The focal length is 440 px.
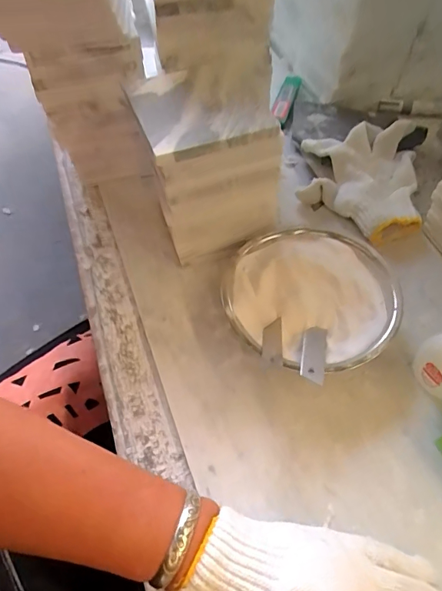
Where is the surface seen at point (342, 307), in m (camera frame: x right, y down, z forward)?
(0.106, 0.011, 0.384)

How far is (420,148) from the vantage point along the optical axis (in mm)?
559

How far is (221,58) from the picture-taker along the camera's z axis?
39.0 centimetres

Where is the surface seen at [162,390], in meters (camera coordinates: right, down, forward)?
(-0.050, 0.082, 0.379)

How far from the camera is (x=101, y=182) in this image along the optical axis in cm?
51.7

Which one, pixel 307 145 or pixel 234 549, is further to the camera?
pixel 307 145

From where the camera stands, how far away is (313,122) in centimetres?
56.5

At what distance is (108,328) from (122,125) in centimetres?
21.0

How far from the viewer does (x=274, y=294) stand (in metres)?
0.38

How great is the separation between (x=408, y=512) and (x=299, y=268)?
0.683 feet

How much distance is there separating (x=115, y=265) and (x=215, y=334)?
139 millimetres

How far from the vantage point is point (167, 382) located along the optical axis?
1.249ft

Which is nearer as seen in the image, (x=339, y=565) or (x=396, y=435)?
(x=339, y=565)

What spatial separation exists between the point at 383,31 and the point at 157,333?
449mm

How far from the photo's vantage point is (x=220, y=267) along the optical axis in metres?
0.43

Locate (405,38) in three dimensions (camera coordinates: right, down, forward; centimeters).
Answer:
(22.7, -31.5, 55.9)

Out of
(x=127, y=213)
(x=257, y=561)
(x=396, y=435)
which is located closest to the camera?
(x=257, y=561)

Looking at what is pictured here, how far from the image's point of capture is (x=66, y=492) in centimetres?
23.7

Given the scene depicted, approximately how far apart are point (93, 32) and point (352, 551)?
1.483ft

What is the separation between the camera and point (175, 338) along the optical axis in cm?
40.1

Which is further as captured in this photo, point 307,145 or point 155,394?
point 307,145

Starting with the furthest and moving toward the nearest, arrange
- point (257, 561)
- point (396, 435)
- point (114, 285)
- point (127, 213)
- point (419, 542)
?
point (127, 213) → point (114, 285) → point (396, 435) → point (419, 542) → point (257, 561)

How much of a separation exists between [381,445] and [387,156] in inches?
12.87
